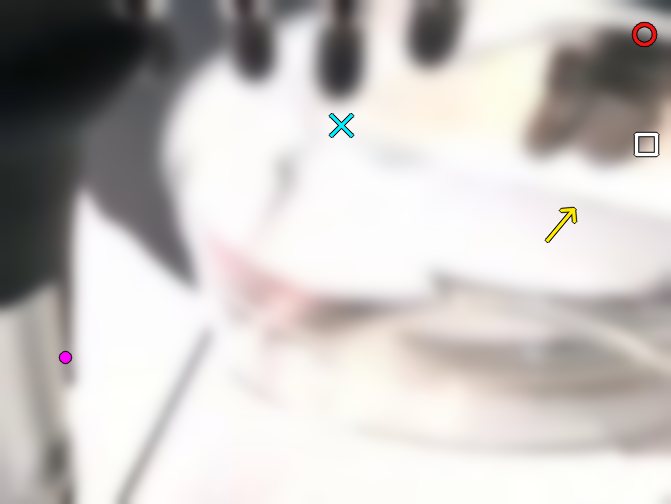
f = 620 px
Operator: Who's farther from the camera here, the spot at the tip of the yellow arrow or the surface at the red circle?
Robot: I'd go with the spot at the tip of the yellow arrow.
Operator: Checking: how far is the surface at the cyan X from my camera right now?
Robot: Approximately 231 mm.
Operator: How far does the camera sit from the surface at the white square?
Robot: Maybe 232 mm.
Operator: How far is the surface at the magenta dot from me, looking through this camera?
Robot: It's about 75 mm away.
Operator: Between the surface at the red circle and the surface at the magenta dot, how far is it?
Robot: Roughly 205 mm.
